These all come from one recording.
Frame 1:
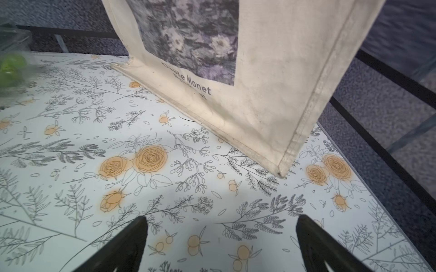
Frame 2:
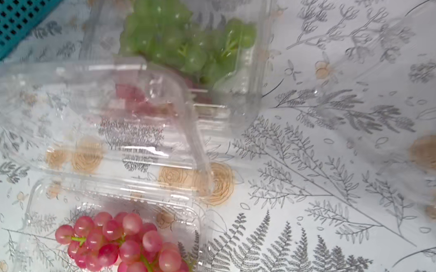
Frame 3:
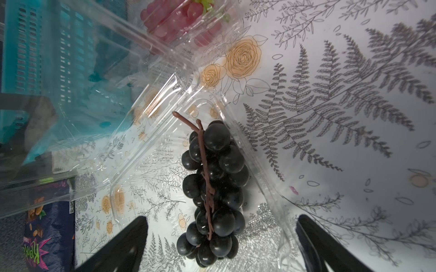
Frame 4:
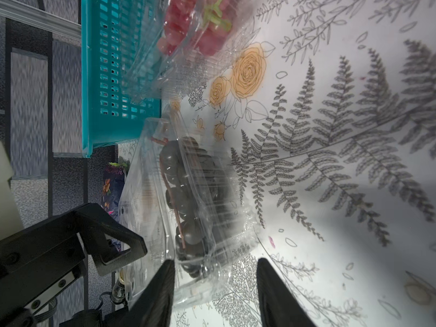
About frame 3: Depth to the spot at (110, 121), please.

About 22.1 centimeters

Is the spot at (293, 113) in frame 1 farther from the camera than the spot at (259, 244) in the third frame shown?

Yes

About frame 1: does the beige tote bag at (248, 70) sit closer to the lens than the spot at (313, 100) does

No

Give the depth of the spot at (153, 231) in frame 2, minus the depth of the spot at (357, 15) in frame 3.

11.3 centimeters

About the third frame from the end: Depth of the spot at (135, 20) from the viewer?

About 26.5 centimeters

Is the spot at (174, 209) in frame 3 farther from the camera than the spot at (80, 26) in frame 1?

No

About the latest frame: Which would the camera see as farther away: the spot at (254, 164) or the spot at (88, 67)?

The spot at (88, 67)

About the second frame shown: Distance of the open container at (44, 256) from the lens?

About 26.6 centimeters

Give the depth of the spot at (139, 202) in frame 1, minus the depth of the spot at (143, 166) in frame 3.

-7.9 centimeters

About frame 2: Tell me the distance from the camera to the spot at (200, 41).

About 25.9 centimeters

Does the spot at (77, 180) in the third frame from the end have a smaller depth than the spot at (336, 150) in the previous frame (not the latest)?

No

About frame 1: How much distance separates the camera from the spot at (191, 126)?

About 23.2 centimeters

